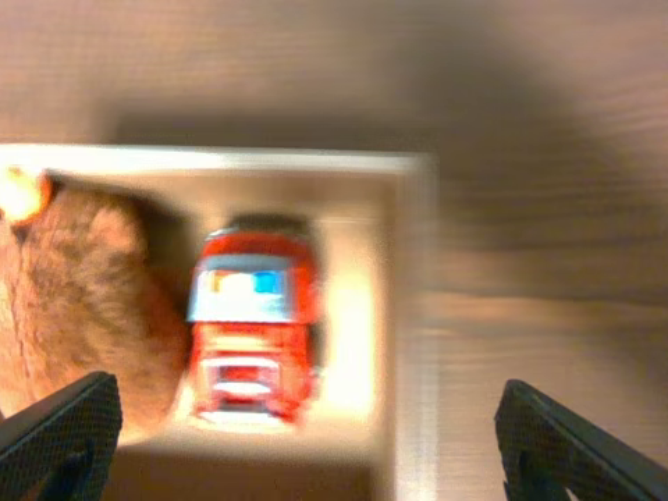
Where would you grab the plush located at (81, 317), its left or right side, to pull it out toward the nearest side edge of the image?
Left
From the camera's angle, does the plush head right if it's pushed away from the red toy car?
No
